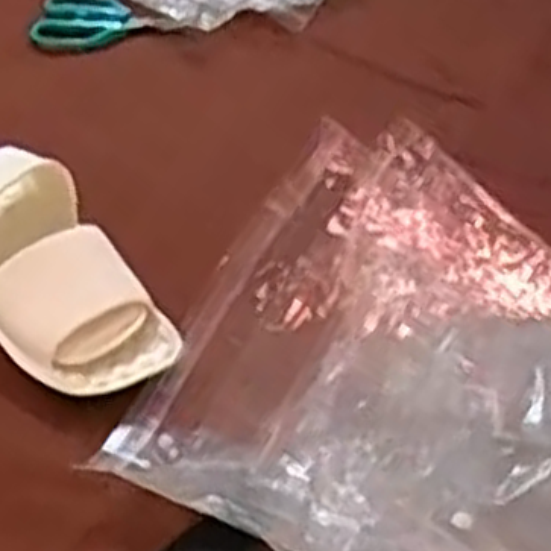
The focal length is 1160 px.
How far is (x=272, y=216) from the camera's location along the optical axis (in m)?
0.715

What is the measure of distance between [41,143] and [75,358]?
0.836 feet

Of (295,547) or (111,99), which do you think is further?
(111,99)

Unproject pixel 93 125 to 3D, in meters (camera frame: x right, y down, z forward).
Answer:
(-0.147, -0.121, 0.929)

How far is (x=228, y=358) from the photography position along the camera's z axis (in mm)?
715

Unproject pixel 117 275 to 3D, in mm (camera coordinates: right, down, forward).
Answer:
(-105, 0, 768)

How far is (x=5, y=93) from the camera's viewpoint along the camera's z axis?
0.946 meters

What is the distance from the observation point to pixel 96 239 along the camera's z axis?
0.774m

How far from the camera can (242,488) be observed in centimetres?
63.4

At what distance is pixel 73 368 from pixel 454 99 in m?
0.438

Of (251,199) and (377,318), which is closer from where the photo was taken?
(377,318)

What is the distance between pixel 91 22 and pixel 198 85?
0.137m

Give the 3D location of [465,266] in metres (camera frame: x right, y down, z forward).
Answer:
(0.121, -0.006, 0.762)

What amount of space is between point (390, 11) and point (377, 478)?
0.528m

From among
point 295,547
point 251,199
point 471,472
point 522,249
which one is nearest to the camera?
point 295,547

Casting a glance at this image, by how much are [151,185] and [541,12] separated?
1.356 feet

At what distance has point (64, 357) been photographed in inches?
28.66

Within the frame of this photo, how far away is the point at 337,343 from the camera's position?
2.397ft

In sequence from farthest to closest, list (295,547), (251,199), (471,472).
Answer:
1. (251,199)
2. (471,472)
3. (295,547)

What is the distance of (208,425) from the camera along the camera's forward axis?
707mm

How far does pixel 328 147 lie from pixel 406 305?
11.4 cm

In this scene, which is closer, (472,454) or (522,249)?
(472,454)

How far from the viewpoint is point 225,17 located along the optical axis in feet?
3.469
